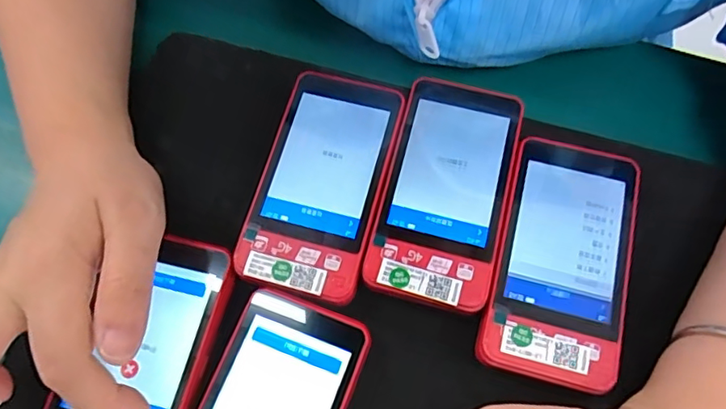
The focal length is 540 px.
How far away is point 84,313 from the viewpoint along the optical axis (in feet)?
0.689

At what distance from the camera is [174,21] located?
338mm

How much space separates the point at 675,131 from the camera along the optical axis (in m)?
0.314

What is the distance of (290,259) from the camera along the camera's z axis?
10.22 inches

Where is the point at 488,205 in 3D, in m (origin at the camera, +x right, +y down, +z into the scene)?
(0.063, 0.001, 0.270)

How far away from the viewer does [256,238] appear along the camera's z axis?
26.4 centimetres

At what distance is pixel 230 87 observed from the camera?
1.025 feet

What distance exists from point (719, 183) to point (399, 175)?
0.570 ft

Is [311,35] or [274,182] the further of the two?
[311,35]

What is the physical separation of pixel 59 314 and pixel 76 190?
54 millimetres

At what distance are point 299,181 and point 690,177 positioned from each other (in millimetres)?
213

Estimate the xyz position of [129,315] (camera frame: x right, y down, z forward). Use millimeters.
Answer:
(-93, 44, 214)

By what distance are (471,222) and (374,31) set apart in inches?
4.45

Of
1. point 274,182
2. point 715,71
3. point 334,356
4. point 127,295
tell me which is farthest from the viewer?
point 715,71

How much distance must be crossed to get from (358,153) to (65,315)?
0.497 ft

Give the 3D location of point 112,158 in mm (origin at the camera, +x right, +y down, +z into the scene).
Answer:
(-115, -21, 247)

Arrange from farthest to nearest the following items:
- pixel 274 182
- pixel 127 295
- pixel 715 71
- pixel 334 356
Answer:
1. pixel 715 71
2. pixel 274 182
3. pixel 334 356
4. pixel 127 295

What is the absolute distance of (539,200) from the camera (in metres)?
0.270

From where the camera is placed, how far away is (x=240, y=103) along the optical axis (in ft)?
1.005

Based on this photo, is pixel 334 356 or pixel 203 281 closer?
pixel 334 356

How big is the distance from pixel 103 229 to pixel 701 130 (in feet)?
1.040

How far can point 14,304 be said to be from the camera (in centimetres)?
20.7

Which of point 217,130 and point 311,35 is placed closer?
point 217,130
